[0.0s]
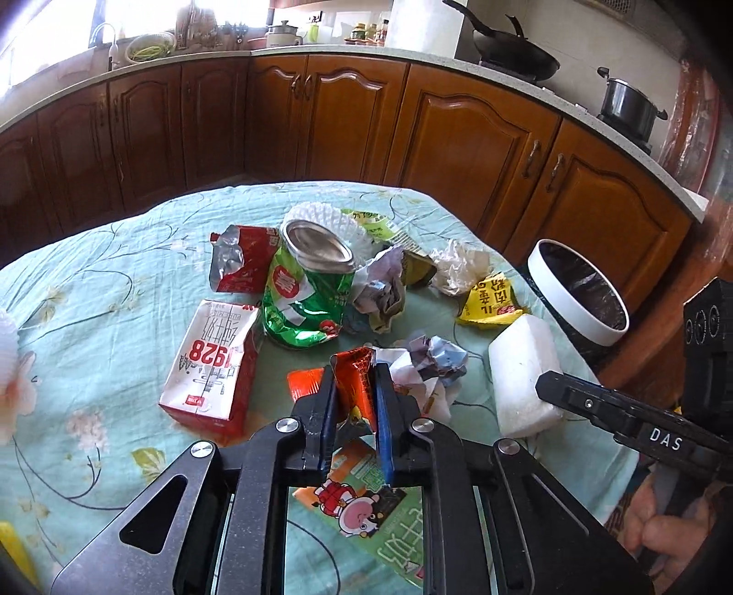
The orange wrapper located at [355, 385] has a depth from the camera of 10.1 centimeters.
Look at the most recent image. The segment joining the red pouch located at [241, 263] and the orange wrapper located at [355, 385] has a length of 13.7 centimeters.
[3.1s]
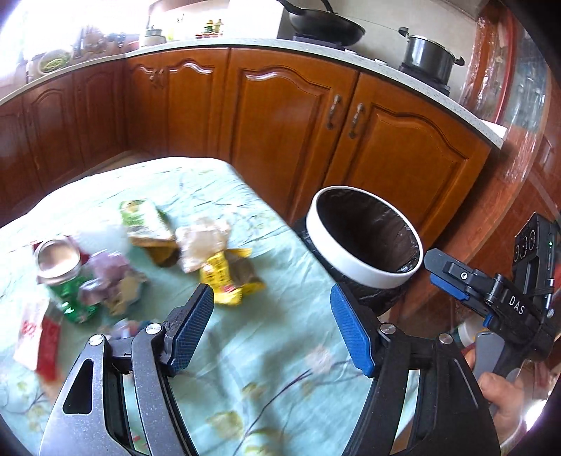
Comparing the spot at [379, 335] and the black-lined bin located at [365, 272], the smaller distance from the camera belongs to the spot at [379, 335].
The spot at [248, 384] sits 14.8 centimeters from the camera.
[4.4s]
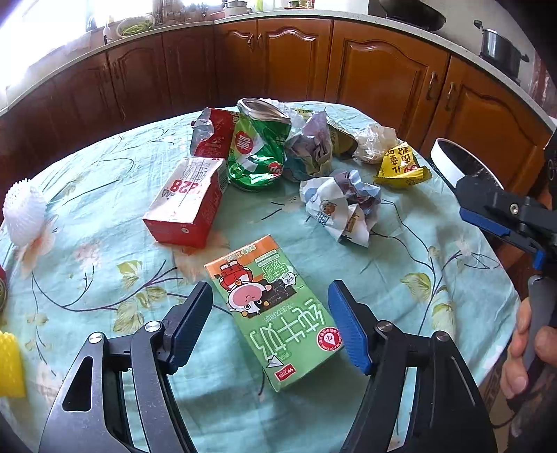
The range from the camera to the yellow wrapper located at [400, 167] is 19.8 centimeters.
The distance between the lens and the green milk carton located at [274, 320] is 10.7 centimeters.
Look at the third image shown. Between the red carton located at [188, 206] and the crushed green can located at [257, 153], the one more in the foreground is the red carton.
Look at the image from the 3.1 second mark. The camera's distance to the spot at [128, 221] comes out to 21.7 centimeters.
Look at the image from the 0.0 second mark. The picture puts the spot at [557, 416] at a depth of 13.5 centimeters.
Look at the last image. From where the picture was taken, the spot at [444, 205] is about 20.9 centimeters away.
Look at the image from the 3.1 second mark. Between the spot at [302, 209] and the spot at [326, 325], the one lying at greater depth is the spot at [302, 209].
